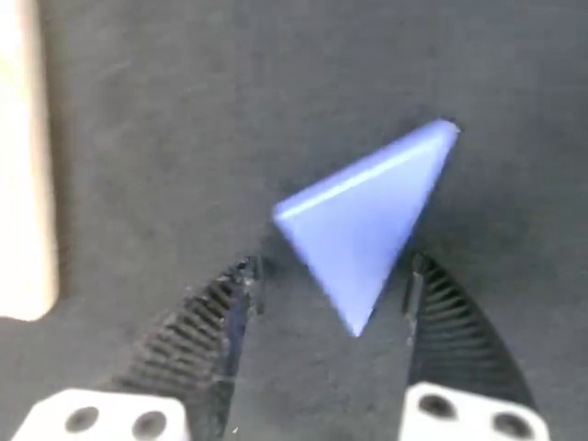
distance from the point at [515, 152] to the loose triangle located at [368, 221]?

Approx. 1.6 inches

Is the tray located at [23, 164] less than 2.3 inches away from where the picture was taken? Answer yes or no.

No

Could you check if the loose triangle located at [368, 221] is closer to the camera than 2.2 inches? Answer yes or no.

No

Please determine how far apart the point at [334, 41] and the tray located at [23, 164] are.

Approx. 3.3 inches

Measure how far the point at [114, 57] and the point at [47, 47] are from each other.

Approx. 0.6 inches

Judging from the image, how far is the point at [504, 216] from the point at [266, 96]?

Approx. 2.9 inches

What's the distance from my viewpoint to the point at [504, 216]?

Approx. 4.6 inches

Could you estimate how far the point at [266, 96] is from the camera?

Approx. 4.1 inches

